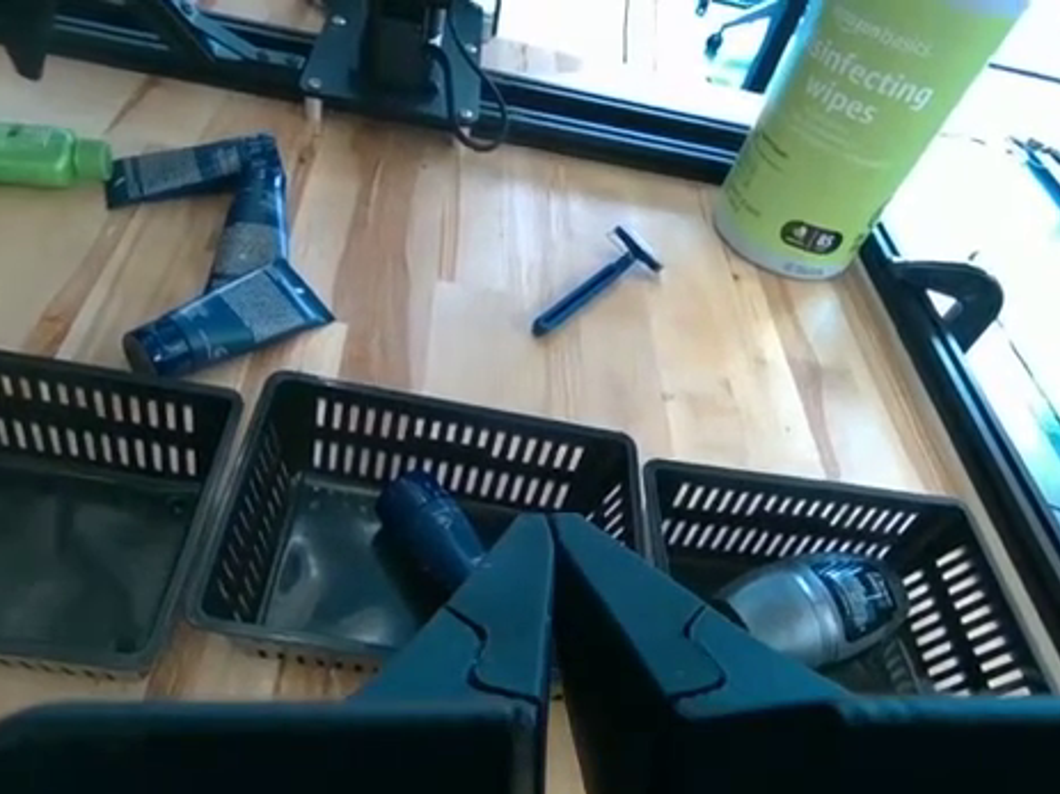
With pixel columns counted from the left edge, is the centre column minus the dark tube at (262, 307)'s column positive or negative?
positive
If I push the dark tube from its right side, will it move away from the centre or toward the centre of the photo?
away from the centre
